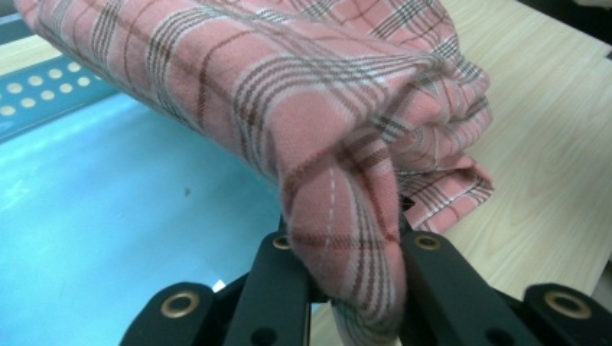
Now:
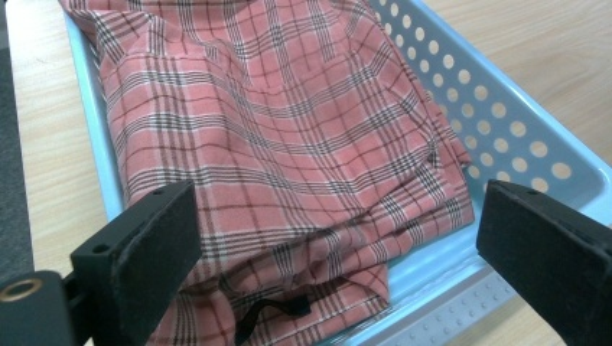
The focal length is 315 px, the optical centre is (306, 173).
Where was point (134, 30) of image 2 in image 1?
out of view
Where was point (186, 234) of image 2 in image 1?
on the gripper
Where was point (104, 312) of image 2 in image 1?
on the gripper
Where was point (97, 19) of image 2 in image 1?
out of view
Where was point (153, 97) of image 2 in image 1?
out of view
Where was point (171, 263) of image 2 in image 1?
on the gripper
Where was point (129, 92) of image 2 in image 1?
out of view
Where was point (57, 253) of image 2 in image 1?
out of view
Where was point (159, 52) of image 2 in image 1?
out of view
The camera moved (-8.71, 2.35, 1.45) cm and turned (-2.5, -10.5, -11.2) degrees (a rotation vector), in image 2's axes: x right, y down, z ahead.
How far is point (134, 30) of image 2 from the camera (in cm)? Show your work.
Match in image 1: out of view, so can't triangulate
Estimated depth ~ 18.2 cm
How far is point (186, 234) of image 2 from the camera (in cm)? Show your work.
Match in image 1: it moves with the camera, so can't triangulate
Estimated depth ~ 8.5 cm
